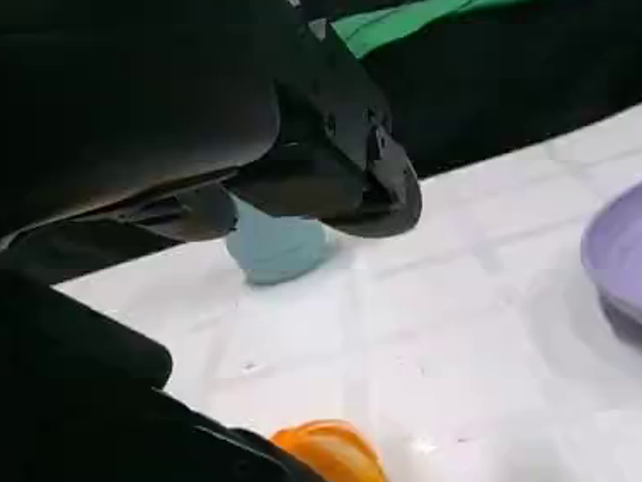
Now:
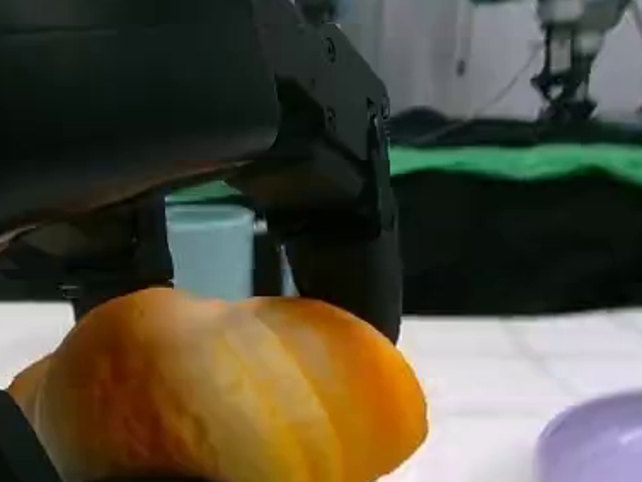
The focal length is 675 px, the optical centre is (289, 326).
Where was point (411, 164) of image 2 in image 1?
[420, 19]
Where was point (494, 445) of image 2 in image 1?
[551, 255]
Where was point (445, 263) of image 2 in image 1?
[478, 105]
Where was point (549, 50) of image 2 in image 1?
out of view
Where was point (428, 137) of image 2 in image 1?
out of view
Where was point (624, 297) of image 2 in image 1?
out of view
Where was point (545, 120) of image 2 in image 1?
out of view
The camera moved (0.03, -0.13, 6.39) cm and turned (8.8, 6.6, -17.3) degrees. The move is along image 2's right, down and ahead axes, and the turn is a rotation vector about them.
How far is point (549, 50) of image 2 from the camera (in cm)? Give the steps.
Same point in image 1: out of view, so can't triangulate
Depth ≈ 114.3 cm
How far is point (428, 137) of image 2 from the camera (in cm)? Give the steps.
Same point in image 1: out of view, so can't triangulate
Depth ≈ 98.2 cm
